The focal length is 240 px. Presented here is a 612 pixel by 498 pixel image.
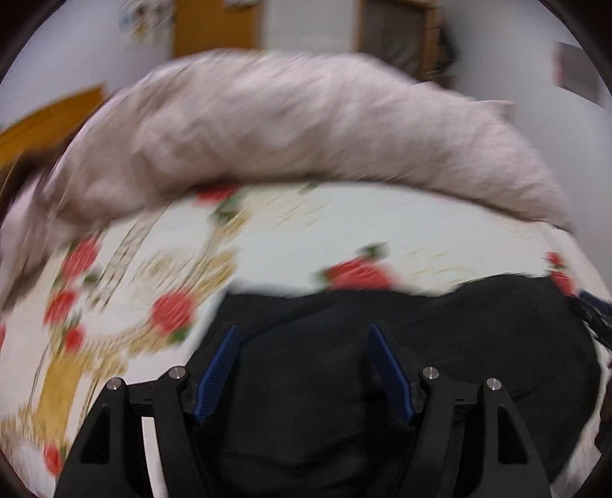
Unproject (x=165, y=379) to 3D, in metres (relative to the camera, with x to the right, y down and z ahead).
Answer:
(-0.047, 0.040, 0.064)

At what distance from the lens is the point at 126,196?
367 millimetres

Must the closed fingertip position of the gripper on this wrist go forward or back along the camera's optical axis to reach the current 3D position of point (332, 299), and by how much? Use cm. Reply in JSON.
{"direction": "forward", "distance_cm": 2.6}

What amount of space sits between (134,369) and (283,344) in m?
0.190

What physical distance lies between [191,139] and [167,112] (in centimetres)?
9.3

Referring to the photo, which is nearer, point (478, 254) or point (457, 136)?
point (478, 254)

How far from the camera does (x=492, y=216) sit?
1.417 feet

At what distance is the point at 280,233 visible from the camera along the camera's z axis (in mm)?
349

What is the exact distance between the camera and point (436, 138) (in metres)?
0.414

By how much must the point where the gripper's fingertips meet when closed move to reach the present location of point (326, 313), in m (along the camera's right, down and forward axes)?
(0.015, -0.003, 0.017)

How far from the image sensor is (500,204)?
456 millimetres

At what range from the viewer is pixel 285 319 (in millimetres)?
146

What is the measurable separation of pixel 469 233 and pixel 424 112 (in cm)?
29.0

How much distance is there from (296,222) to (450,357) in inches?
11.78

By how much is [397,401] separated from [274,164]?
1.542 feet

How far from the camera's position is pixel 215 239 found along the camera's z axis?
0.339m

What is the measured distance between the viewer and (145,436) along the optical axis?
0.138 metres

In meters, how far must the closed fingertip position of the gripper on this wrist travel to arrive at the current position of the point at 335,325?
0.022

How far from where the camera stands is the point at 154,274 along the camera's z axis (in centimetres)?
28.5

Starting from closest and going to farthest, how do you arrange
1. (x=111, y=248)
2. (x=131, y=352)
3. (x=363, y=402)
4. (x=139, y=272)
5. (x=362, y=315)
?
(x=363, y=402) < (x=362, y=315) < (x=131, y=352) < (x=139, y=272) < (x=111, y=248)

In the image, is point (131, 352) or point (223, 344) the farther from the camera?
point (131, 352)

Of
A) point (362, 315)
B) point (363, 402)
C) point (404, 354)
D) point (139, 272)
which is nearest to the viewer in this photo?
point (404, 354)

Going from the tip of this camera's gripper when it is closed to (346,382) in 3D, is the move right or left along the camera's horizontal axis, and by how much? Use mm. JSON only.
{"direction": "right", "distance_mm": 24}

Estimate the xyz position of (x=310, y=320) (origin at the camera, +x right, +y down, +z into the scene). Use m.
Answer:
(0.005, 0.035, 0.144)

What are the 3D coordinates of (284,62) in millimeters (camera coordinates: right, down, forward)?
(-42, -454, 389)

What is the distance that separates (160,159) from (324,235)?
340 millimetres

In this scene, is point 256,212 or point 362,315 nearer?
point 362,315
